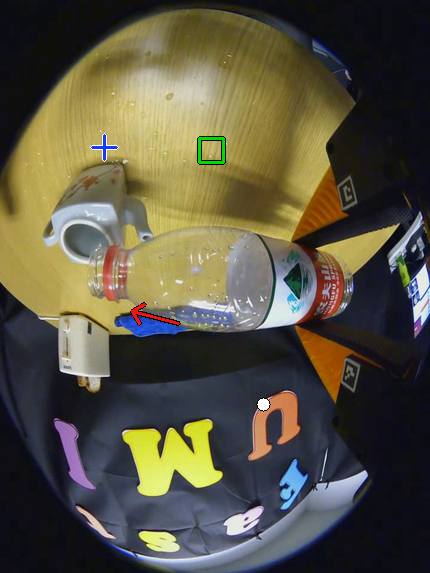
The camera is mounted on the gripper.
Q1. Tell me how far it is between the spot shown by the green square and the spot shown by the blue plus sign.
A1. roughly 9.9 centimetres

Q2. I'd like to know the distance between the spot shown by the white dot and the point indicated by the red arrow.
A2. roughly 60.1 centimetres

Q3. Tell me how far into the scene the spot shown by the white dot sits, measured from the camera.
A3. roughly 59.6 centimetres

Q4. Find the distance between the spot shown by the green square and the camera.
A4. roughly 12.3 centimetres

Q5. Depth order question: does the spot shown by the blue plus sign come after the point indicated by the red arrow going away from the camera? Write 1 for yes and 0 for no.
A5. 0

